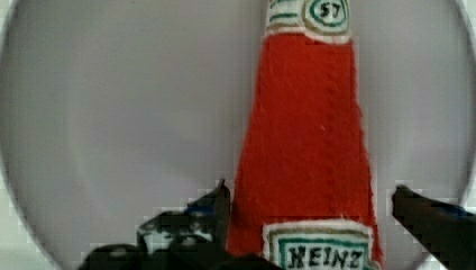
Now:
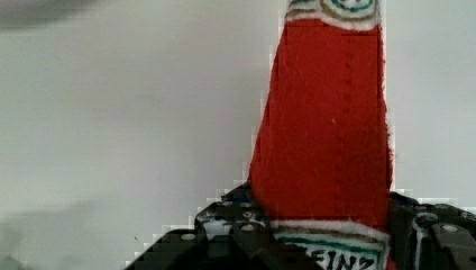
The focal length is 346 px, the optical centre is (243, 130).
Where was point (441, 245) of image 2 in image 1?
on the gripper
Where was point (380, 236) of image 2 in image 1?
moved
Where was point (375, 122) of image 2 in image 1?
moved
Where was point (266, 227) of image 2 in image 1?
on the gripper
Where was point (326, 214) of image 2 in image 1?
moved
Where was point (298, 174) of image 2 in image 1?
moved
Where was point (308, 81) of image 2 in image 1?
moved
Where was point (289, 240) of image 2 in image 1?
moved
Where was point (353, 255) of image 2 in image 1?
moved
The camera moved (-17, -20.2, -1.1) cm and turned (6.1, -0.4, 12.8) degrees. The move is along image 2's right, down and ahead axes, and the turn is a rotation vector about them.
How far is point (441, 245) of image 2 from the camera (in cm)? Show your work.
Match in image 1: it moves with the camera, so can't triangulate
Depth by eye ~ 10.4 cm
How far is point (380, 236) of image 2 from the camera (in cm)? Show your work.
Match in image 1: it moved, so can't triangulate
Depth by eye ~ 13.4 cm
